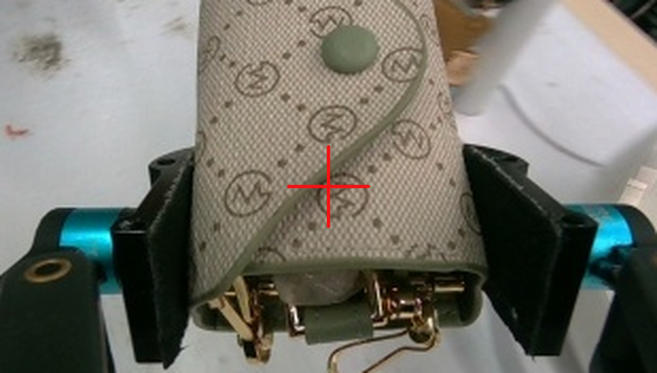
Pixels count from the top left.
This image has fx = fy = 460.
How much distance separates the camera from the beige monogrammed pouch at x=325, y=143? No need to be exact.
9 centimetres.
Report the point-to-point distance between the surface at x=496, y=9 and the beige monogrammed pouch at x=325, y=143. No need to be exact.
16 centimetres.
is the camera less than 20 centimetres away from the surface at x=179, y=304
Yes.
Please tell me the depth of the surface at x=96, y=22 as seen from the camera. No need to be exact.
26 centimetres.
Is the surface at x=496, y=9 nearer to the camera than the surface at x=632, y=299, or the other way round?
The surface at x=632, y=299.
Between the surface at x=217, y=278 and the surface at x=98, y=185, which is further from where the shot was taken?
The surface at x=98, y=185.
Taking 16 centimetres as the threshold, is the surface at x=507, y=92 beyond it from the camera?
Yes.
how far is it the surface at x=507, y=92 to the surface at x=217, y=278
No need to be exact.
23 centimetres.
